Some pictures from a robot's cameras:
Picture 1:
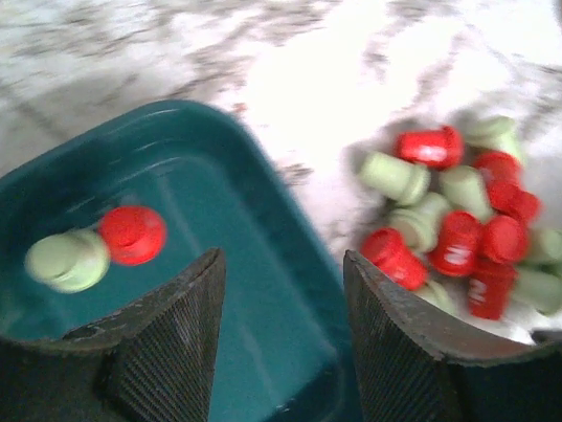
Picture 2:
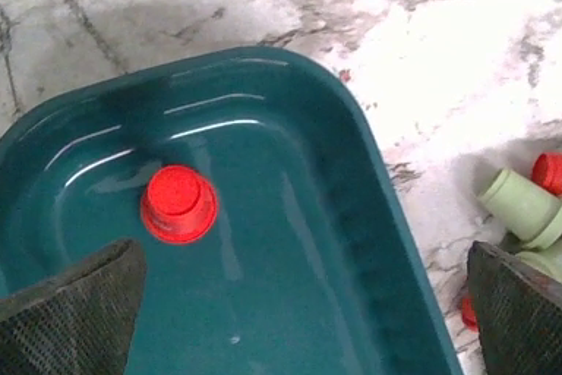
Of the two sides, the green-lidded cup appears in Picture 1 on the right.
